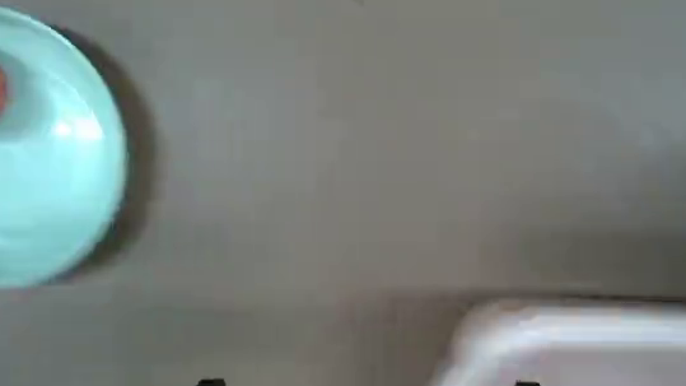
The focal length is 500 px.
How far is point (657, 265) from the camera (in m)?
0.372
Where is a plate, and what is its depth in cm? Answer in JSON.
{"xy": [56, 135], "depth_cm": 36.6}
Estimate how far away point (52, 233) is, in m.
0.368
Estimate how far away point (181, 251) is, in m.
0.382
